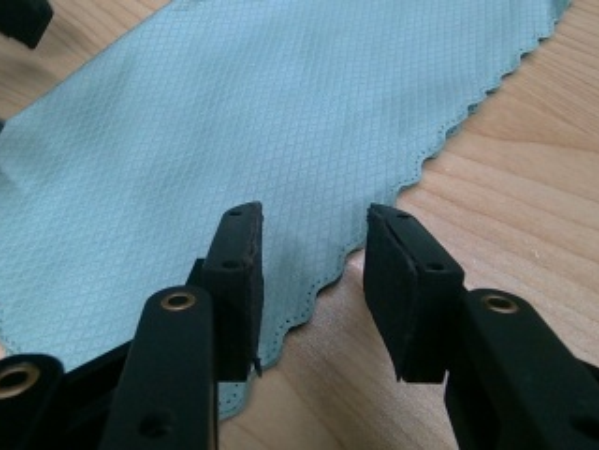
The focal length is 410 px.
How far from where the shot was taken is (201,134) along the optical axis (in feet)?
0.452

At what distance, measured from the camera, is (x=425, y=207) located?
126 millimetres

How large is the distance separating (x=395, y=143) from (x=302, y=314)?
6.6 cm

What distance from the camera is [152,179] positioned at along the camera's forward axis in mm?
129

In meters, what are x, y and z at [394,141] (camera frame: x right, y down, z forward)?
(0.031, -0.028, 0.138)

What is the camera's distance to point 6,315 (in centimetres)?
10.5

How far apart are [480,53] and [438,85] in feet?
0.082

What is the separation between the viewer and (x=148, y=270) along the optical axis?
102mm

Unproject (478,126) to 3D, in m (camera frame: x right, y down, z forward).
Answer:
(0.061, -0.034, 0.142)

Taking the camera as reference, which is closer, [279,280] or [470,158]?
[279,280]

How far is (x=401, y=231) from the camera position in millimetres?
87

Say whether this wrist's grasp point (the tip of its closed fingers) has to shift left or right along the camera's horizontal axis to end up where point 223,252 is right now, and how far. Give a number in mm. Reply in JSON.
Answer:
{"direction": "left", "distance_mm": 18}

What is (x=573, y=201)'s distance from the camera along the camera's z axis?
12.8 centimetres

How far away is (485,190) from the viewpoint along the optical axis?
13.0cm

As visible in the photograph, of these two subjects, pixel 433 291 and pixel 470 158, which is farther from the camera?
pixel 470 158

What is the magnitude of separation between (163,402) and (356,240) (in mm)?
80

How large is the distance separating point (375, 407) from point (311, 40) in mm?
134

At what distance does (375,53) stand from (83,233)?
0.123 metres

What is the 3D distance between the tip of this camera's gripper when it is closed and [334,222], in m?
0.015

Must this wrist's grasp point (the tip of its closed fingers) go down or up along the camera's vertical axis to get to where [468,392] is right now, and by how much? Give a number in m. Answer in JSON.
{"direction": "down", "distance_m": 0.019}

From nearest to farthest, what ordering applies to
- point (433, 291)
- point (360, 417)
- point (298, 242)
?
1. point (433, 291)
2. point (360, 417)
3. point (298, 242)

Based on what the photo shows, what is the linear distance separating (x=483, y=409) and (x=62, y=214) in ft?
0.400

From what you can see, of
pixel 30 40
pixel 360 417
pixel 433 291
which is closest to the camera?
pixel 433 291

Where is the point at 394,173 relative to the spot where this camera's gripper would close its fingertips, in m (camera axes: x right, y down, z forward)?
(0.026, -0.025, 0.019)

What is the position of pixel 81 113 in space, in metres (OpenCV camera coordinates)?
(-0.077, -0.040, 0.140)

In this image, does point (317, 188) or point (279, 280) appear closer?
point (279, 280)

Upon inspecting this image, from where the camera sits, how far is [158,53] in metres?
0.154
